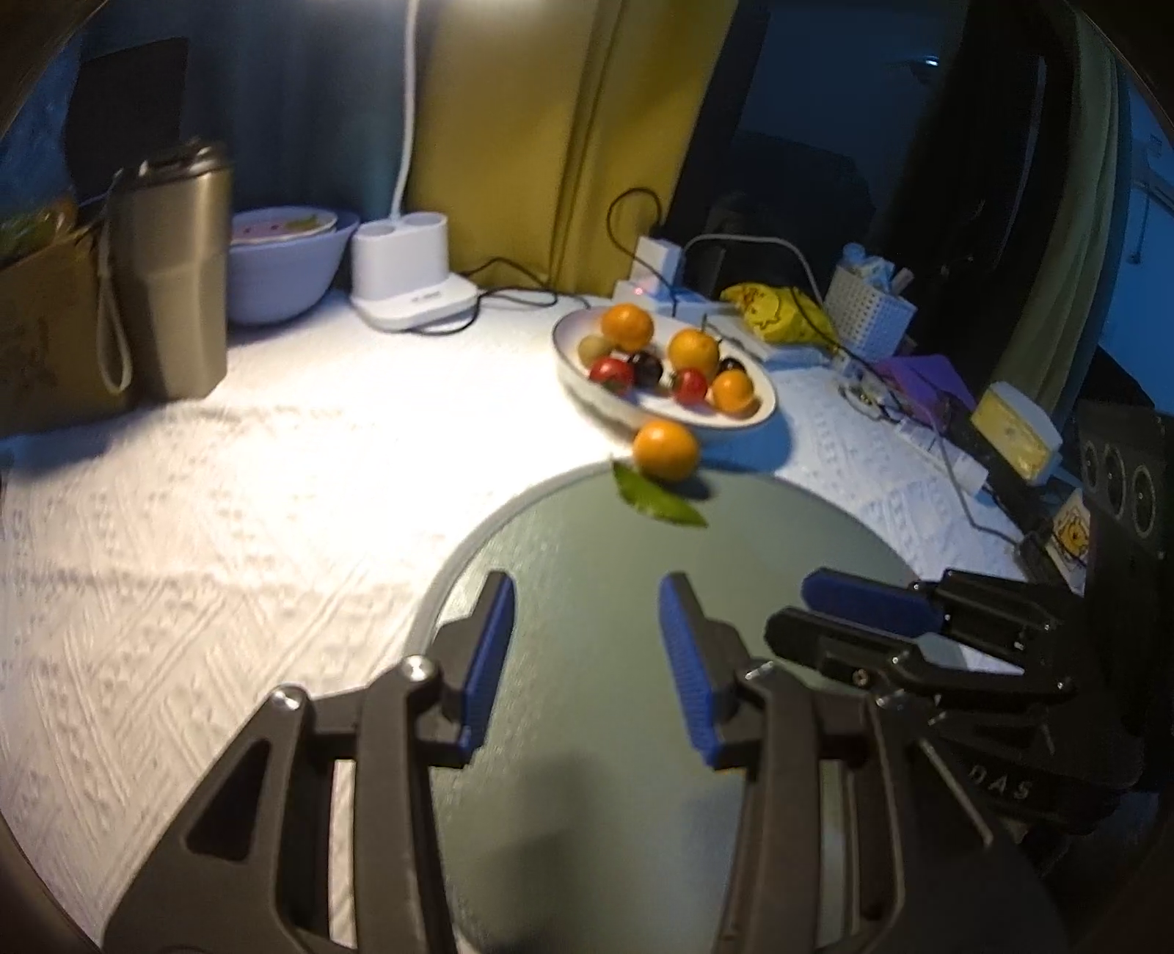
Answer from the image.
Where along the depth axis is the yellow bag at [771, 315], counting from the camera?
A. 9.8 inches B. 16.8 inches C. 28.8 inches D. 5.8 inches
B
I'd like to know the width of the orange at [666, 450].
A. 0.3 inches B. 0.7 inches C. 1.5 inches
C
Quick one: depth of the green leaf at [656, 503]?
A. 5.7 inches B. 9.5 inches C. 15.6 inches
B
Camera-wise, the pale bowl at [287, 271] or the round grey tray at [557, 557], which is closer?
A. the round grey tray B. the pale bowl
A
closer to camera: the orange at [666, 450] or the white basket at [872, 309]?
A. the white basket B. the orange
B
